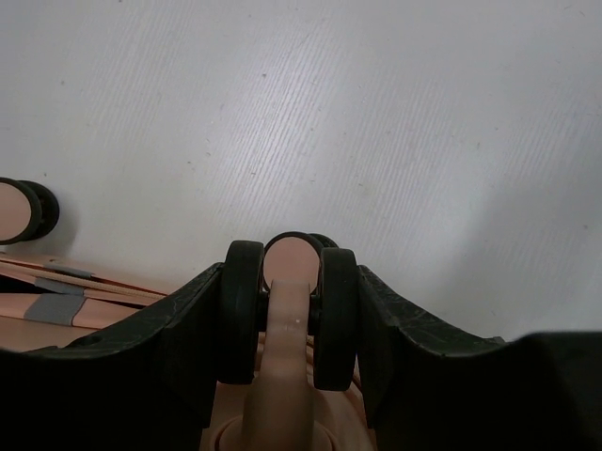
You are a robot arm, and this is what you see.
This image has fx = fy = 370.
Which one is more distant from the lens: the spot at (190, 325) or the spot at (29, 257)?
The spot at (29, 257)
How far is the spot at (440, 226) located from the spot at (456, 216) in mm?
16 mm
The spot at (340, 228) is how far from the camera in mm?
319 mm
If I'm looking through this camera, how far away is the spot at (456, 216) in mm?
311 mm
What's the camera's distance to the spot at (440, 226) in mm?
312 mm
